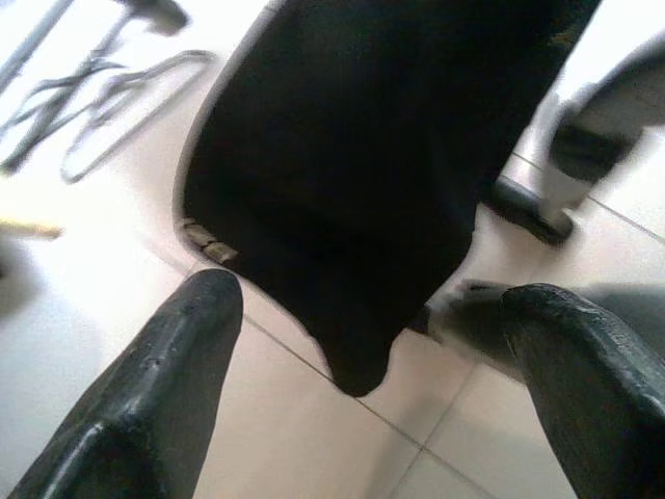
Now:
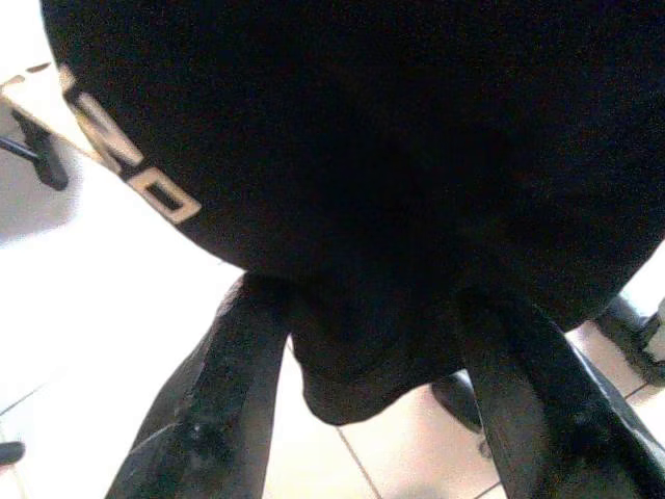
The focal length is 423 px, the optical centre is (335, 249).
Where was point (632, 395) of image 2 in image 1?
[550, 263]
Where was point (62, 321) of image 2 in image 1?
[53, 399]
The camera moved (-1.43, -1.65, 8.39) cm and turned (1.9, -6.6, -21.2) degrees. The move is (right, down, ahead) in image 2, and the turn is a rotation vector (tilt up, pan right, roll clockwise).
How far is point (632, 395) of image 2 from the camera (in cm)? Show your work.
In image 1: (550, 263)
Lens distortion: small
Without the rotation = (550, 263) rotated by (-1.9, 6.6, 21.2) degrees = (591, 370)
Shift in x = 591 - 632 = -41 px
Pixels from centre = 591 - 335 = 256 px
Depth = (focal length · move right - pixels from centre · move ahead) / shift = (423 · (-1.43) - 256 · 8.39) / (-41) = (-604.89 - 2147.84) / (-41) = -2752.73 / (-41) = 67.1 cm
